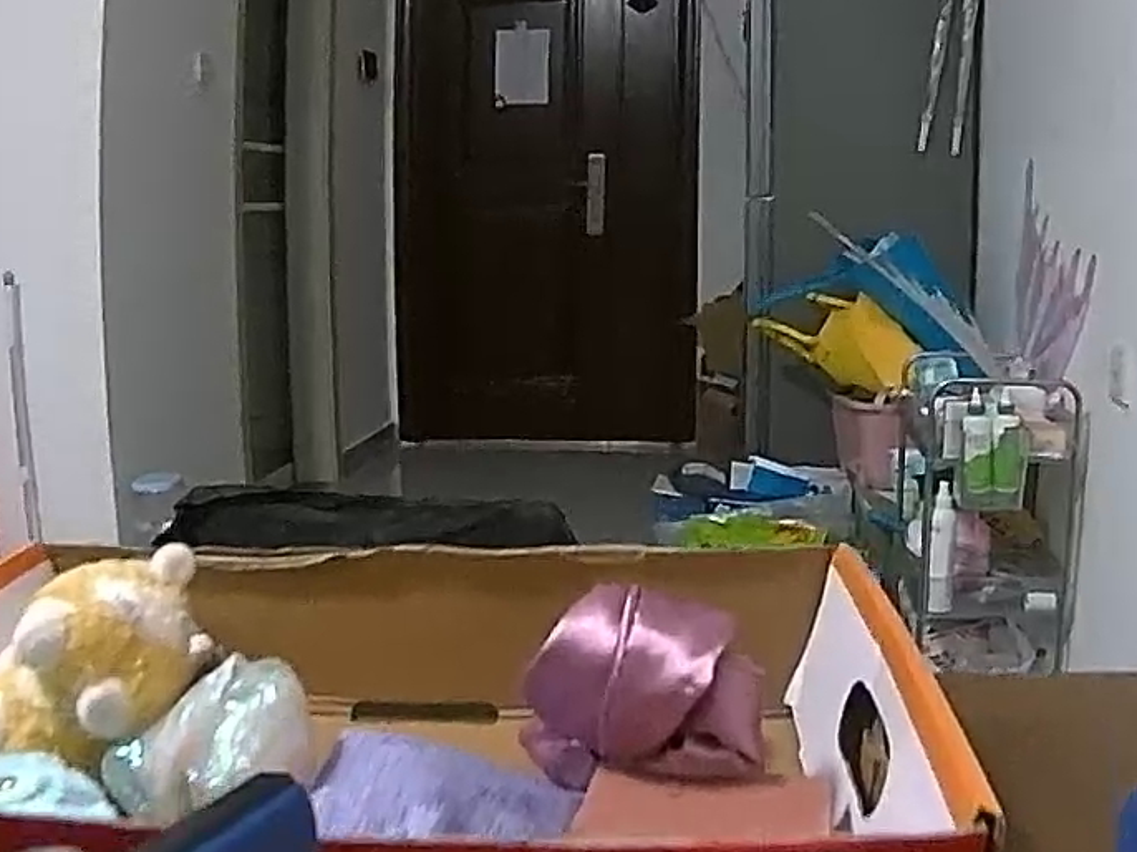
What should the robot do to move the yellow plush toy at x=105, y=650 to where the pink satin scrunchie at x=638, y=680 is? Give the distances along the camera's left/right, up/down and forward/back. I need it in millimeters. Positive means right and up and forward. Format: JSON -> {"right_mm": 159, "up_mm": -5, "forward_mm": 8}
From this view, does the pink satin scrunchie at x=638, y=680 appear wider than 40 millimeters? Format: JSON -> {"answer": true}
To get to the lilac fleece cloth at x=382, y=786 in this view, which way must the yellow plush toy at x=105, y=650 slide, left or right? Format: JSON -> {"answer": "right"}
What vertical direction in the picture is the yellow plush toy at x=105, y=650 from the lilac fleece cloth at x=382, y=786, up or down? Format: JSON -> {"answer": "up"}
